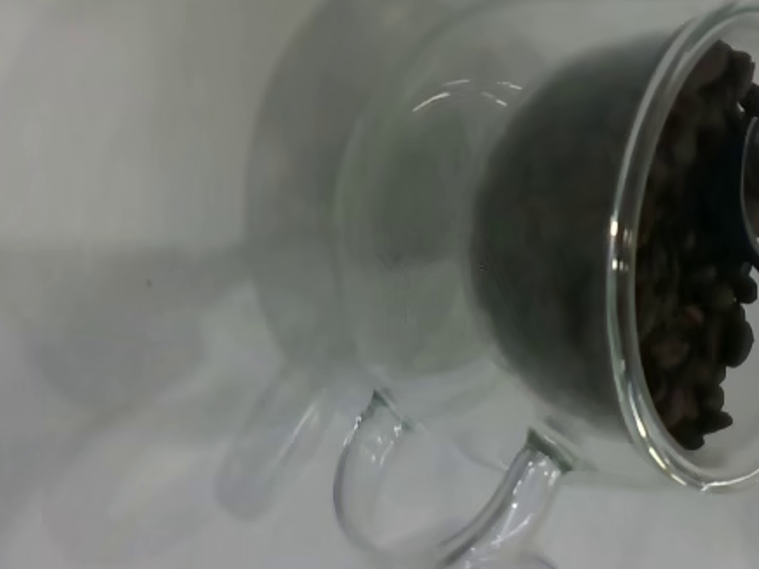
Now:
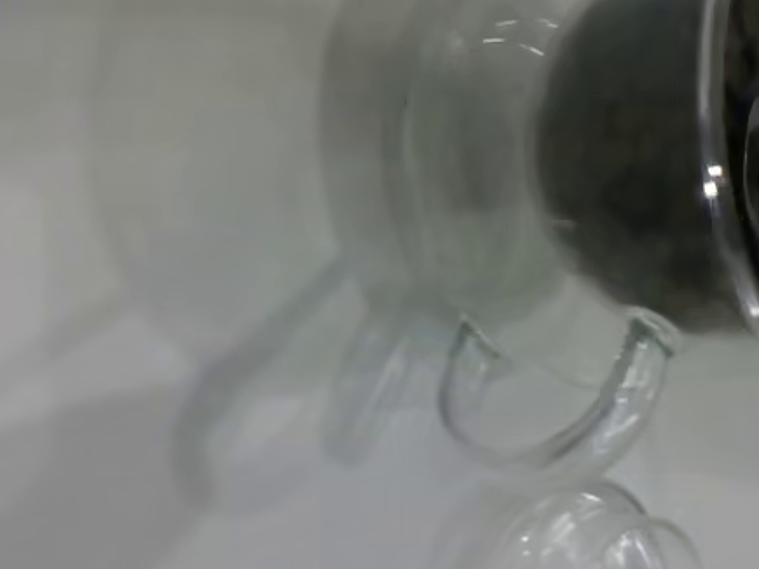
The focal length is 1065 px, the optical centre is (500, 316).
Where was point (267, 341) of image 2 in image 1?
[161, 395]
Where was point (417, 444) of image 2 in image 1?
[321, 501]
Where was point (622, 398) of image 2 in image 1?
[515, 504]
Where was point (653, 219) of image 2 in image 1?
[562, 332]
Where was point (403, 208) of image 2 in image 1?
[336, 261]
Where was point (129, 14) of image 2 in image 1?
[42, 57]
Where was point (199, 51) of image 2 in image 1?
[119, 95]
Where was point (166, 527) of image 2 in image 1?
out of view
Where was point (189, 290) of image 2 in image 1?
[76, 342]
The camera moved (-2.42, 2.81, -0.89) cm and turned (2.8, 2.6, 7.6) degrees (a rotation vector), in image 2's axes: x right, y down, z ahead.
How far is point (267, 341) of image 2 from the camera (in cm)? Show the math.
Same point in image 1: (161, 395)
Lens distortion: small
Corrected for the turn = (161, 395) rotated by (-2.8, -2.6, -7.6) degrees = (122, 498)
Parallax in y = 498 - 341 = 157 px
Pixels from centre = 498 - 316 = 182 px
Depth = (focal length * move down - pixels from centre * move ahead) / parallax = (1065 * 2.81 - 182 * (-0.89)) / 157 = (2992.65 - (-161.98)) / 157 = 3154.63 / 157 = 20.1 cm
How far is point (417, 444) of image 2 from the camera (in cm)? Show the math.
Same point in image 1: (321, 501)
Lens distortion: small
Corrected for the turn = (321, 501) rotated by (-2.8, -2.6, -7.6) degrees = (299, 583)
Parallax in y = 583 - 444 = 139 px
Pixels from centre = 583 - 316 = 267 px
Depth = (focal length * move down - pixels from centre * move ahead) / parallax = (1065 * 2.81 - 267 * (-0.89)) / 139 = (2992.65 - (-237.63)) / 139 = 3230.28 / 139 = 23.2 cm
